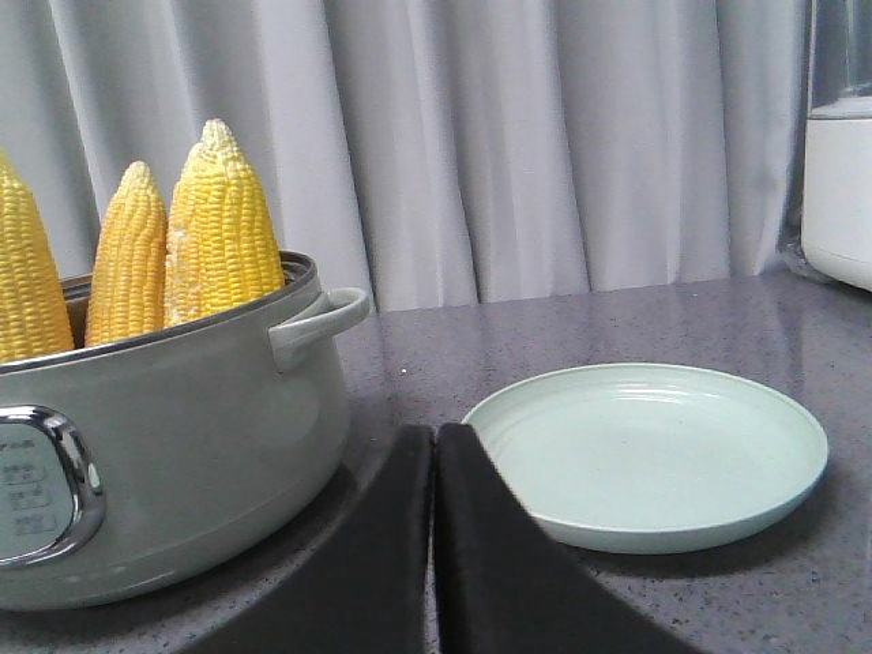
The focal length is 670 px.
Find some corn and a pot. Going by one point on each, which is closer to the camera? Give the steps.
Corn: pixel (126, 307), depth ≈ 44.8 cm
Pot: pixel (158, 450), depth ≈ 30.9 cm
Comparison: 30.9 < 44.8
Closer to the camera: pot
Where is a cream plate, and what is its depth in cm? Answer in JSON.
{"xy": [628, 457], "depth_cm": 40.2}
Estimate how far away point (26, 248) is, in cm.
41.5
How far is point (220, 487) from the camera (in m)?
0.326
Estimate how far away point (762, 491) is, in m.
0.345
